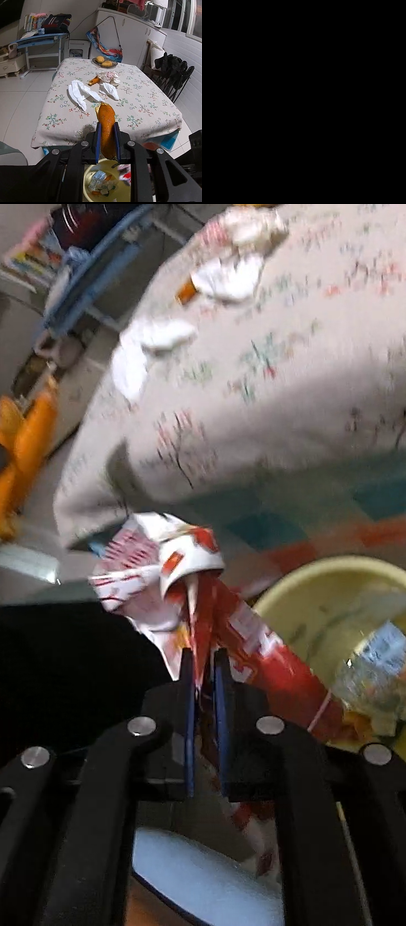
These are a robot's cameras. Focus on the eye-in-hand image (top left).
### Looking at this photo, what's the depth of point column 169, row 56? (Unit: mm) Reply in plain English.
Point column 169, row 56 appears at a camera distance of 960 mm.

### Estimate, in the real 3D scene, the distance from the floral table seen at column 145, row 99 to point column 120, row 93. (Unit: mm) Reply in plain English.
The direct distance between the floral table seen at column 145, row 99 and point column 120, row 93 works out to 101 mm.

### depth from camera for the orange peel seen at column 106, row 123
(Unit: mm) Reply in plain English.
The camera's distance to the orange peel seen at column 106, row 123 comes out to 119 mm.

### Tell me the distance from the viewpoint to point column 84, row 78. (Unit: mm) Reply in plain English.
The camera depth at point column 84, row 78 is 375 mm.

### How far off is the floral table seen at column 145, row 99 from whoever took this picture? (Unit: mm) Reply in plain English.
From the viewpoint of this photo, the floral table seen at column 145, row 99 is 330 mm away.

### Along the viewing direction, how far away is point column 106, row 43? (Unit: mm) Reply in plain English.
Point column 106, row 43 appears at a camera distance of 1159 mm.

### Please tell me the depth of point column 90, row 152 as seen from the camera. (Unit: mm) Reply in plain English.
Seen from the camera, point column 90, row 152 lies at a depth of 72 mm.

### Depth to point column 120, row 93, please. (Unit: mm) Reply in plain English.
The distance from the camera to point column 120, row 93 is 334 mm.

